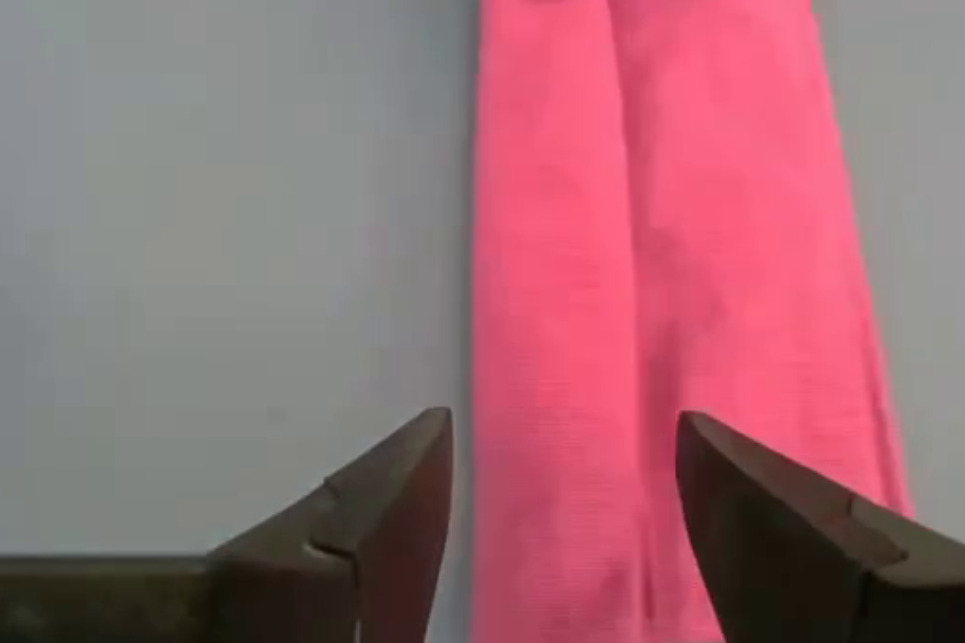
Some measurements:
- How much do the fingers need to go left or right to get in line with the cloth at (670, 297) (centimetres)? Count right as positive.
= +3.3
- Along the approach vector, what's the offset from the TCP to the cloth at (670, 297) (centimetres)?
= 6.6
